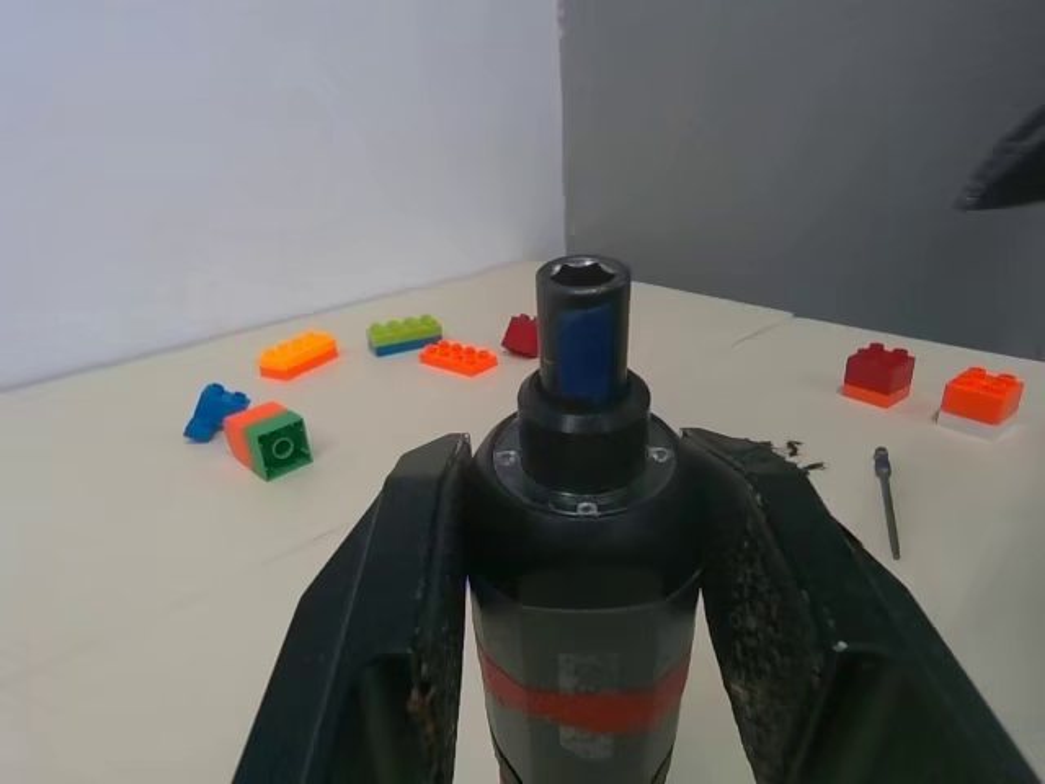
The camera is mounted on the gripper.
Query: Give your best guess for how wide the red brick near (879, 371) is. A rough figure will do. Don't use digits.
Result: four centimetres
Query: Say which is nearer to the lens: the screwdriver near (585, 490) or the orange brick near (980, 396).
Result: the screwdriver
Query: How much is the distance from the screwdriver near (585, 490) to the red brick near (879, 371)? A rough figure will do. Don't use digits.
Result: forty-one centimetres
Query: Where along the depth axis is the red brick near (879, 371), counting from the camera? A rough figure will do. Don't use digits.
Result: forty-two centimetres
